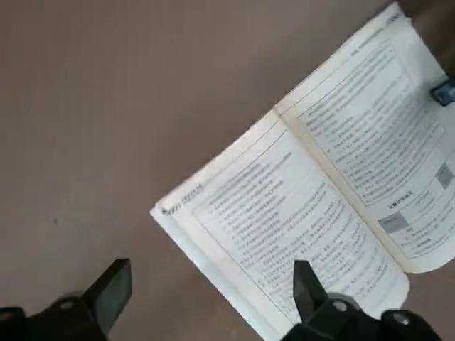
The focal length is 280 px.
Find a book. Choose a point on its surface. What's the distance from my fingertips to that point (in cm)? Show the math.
Where the fingertips would meet: at (214, 263), depth ~ 15.6 cm
Book: at (337, 182), depth ~ 28.1 cm
Ahead = object depth - fingertip depth = 28.1 - 15.6 = 12.5 cm
Right of the fingertips ~ 11.9 cm
Down from the fingertips ~ -4.2 cm
Distance = sqrt(ahead**2 + right**2 + down**2) = sqrt(12.5**2 + 11.9**2 + (-4.2)**2) = 17.8 cm
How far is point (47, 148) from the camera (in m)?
0.268
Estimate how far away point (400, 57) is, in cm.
27.6
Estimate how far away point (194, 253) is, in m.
0.287
